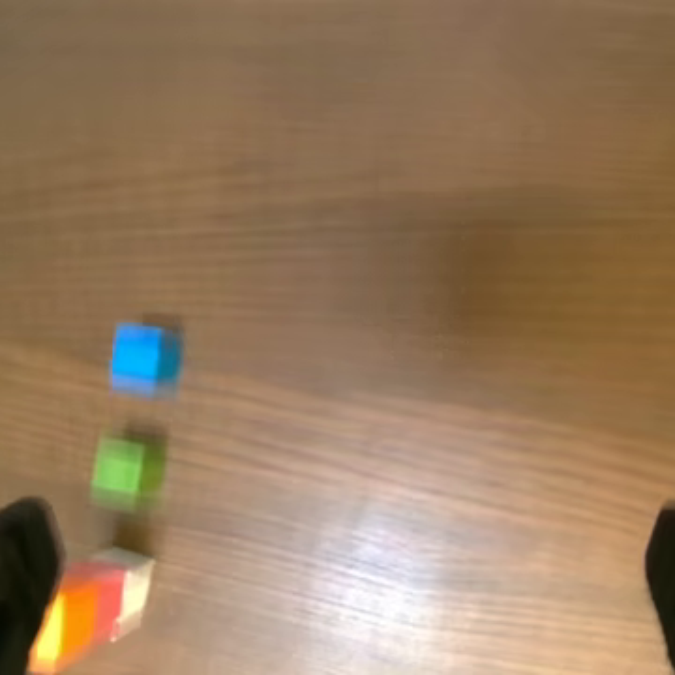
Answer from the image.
What displacement of the smaller green cube at (130, 458), in camera-frame left/right, up/down and forward/back, would make it coincide with the blue cube at (147, 357)? Measure in centimetres. Use signs: + is left and down and forward. [-1.0, -5.5, -0.3]
Is the smaller green cube at (130, 458) narrow enough to fit in the gripper, which opens to 6.2 centimeters? Write 1 for yes and 0 for no. 1
